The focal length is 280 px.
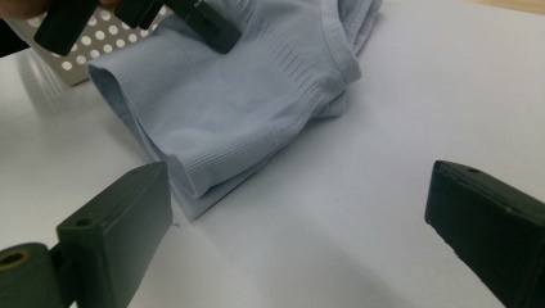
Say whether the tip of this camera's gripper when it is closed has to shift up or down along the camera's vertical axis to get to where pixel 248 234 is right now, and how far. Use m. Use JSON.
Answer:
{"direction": "down", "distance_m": 0.038}

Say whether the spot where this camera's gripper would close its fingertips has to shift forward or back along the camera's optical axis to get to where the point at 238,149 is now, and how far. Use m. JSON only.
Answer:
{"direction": "forward", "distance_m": 0.057}

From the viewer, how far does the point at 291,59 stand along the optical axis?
0.194m

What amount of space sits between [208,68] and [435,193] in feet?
0.581

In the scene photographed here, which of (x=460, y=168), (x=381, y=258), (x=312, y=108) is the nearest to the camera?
(x=460, y=168)

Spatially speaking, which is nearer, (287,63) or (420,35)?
(287,63)

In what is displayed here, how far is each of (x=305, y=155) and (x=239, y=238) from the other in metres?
0.071

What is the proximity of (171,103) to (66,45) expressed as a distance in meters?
0.106

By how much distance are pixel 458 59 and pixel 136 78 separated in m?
0.262

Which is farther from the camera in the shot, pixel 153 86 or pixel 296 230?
pixel 153 86

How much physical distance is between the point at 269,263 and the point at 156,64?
153 millimetres

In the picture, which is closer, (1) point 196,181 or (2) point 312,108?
(1) point 196,181

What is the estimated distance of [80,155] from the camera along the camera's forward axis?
9.01 inches

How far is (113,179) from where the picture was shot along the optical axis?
205 millimetres

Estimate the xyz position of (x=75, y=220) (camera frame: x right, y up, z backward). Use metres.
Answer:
(-0.043, -0.014, -0.060)

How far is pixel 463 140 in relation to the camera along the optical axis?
0.599ft

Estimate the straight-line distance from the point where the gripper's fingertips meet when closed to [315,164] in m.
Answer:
0.078

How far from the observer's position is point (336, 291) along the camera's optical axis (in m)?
0.134

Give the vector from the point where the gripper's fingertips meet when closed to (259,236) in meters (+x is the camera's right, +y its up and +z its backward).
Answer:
(-0.016, -0.039, -0.046)

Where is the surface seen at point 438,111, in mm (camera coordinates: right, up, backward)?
(123, 32, -204)

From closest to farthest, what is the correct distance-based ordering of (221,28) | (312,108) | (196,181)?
(196,181) < (312,108) < (221,28)

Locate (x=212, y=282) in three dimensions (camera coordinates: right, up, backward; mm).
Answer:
(-31, -67, -145)

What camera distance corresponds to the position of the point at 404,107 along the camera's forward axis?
0.695 ft

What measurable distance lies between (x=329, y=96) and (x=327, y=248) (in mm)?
98

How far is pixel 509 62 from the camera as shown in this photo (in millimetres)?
231

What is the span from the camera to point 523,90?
206 mm

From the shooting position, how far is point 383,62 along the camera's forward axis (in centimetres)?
25.6
